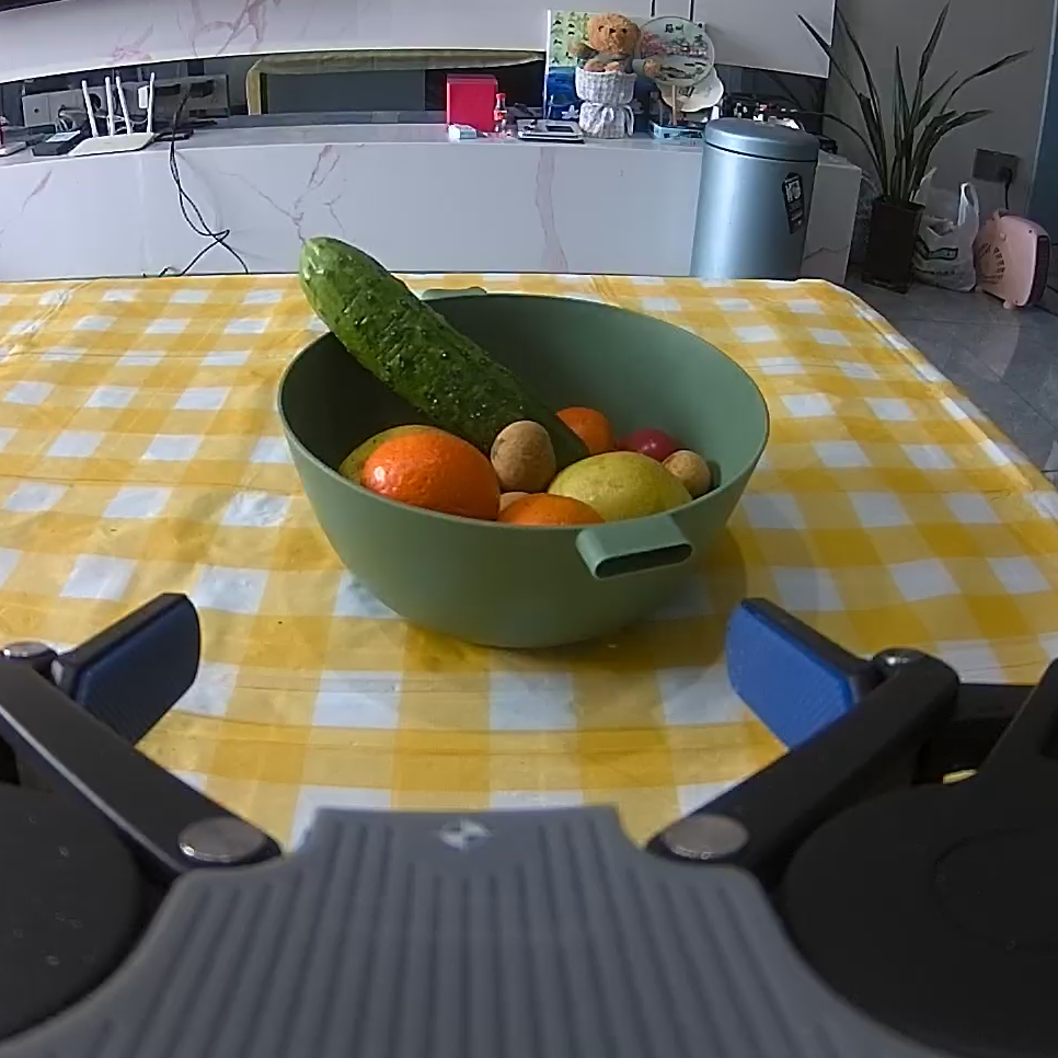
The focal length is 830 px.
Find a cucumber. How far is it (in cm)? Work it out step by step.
Position in the image: (420, 355)
Endpoints: (404, 402), (461, 331)
Apparent size = √((461 - 404)² + (402 - 331)²) = 91 px
Real size ≈ 3.9 cm
Distance = focal length · real size / apparent size = 830 · 3.9 / 91 = 35.6 cm
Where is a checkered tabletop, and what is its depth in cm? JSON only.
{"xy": [42, 459], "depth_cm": 42.0}
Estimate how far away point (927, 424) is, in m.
0.468
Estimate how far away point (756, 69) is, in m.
1.901
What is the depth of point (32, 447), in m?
0.431
